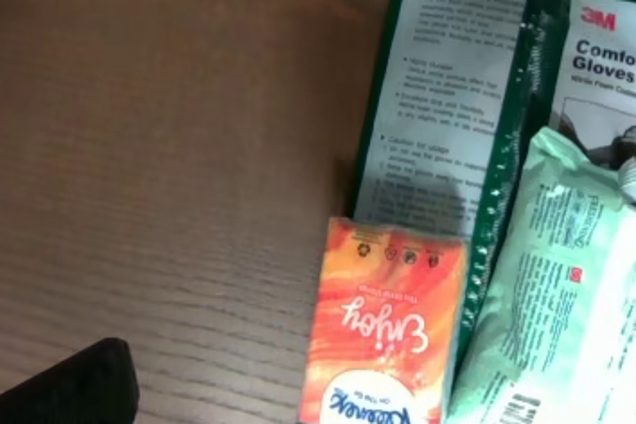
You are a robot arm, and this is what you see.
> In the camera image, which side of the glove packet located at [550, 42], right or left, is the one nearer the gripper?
Left
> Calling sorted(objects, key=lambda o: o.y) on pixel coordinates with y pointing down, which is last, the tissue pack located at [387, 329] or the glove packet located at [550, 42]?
The tissue pack
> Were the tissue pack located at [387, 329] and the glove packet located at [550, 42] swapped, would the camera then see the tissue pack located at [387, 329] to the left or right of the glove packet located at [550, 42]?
Right
